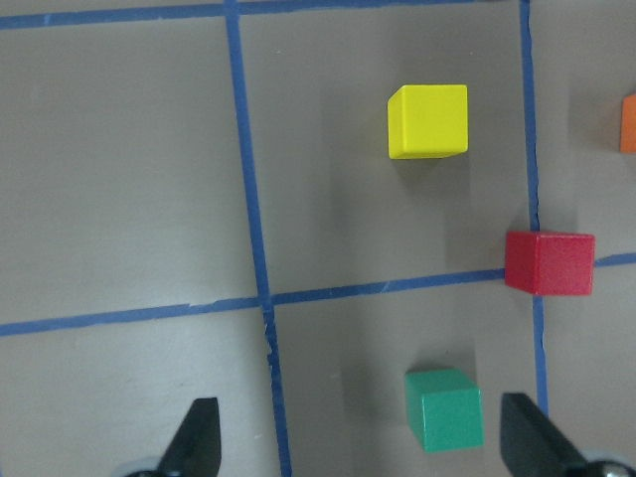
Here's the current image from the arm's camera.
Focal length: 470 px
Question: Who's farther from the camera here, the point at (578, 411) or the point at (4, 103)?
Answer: The point at (578, 411)

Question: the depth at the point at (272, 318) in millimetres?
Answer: About 393 mm

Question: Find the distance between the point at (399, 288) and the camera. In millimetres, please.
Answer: About 400 mm

